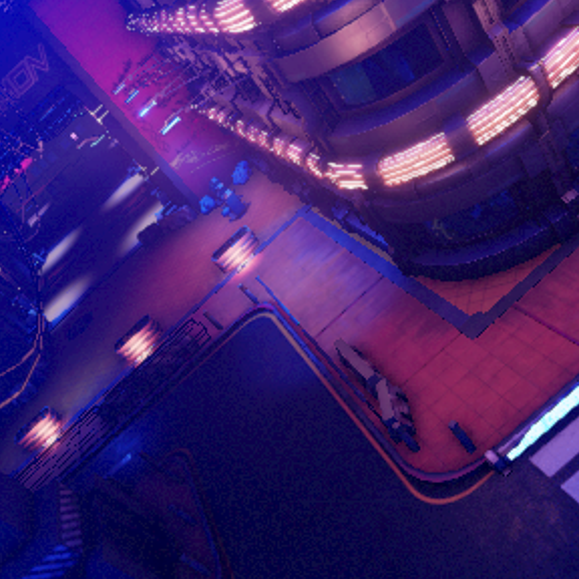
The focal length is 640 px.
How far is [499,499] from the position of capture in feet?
43.1

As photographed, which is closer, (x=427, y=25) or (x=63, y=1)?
(x=427, y=25)

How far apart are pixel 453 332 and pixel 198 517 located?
9.36 m

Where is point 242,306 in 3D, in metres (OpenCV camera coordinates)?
(-1.89, 0.90, 27.01)

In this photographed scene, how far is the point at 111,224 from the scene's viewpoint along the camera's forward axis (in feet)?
163

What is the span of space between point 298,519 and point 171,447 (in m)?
7.98

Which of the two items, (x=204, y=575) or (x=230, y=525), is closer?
(x=204, y=575)

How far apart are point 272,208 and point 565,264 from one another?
17775 mm

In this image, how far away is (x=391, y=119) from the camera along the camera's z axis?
642 inches

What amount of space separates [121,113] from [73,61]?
310 centimetres

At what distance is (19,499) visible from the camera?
1649cm

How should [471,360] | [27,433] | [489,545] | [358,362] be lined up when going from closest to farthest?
1. [489,545]
2. [471,360]
3. [358,362]
4. [27,433]

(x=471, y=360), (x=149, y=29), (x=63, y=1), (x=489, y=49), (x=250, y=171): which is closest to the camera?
(x=489, y=49)

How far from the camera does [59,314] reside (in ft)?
140

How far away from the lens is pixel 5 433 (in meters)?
33.9

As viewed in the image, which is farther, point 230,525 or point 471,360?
point 230,525

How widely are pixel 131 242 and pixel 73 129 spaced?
47.5m

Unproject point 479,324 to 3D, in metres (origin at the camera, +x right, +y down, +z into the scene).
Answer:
(5.17, 1.04, 17.21)

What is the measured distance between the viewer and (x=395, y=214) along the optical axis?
18659 mm

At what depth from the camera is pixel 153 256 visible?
38.7 metres

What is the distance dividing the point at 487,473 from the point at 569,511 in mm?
2178

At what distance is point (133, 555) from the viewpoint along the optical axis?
56.2ft

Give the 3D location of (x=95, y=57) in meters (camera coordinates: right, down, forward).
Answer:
(-9.47, -11.06, 34.94)
